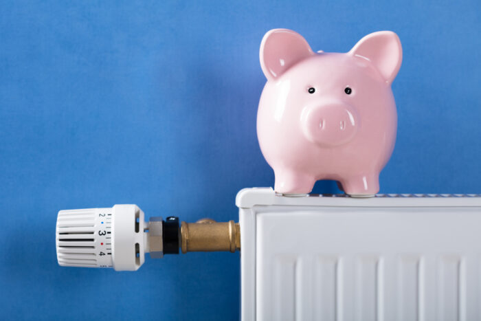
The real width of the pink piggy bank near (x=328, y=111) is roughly 0.111 m.
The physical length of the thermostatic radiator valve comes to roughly 0.153 m.
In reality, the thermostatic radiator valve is 0.054 m wide.
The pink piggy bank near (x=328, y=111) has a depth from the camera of 0.510 m.
